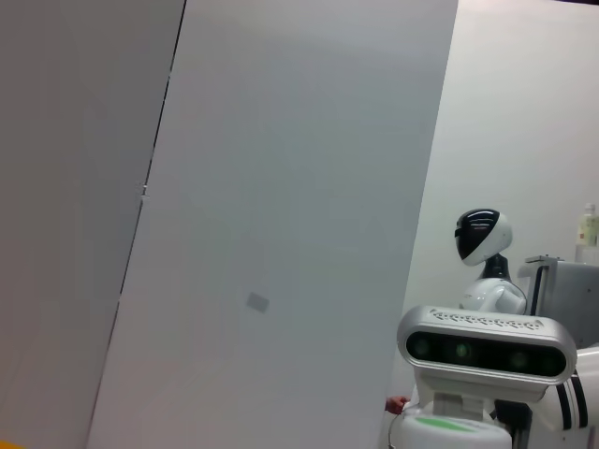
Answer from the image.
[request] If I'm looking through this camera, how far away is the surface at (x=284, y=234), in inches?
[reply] 32.2 inches
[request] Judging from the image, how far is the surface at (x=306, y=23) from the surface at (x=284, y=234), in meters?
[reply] 0.314 meters
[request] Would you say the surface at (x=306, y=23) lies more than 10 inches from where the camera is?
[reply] yes
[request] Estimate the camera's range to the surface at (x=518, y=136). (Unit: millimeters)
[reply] 2865 millimeters
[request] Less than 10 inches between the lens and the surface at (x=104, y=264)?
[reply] no
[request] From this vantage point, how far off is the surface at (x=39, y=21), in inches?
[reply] 21.6 inches
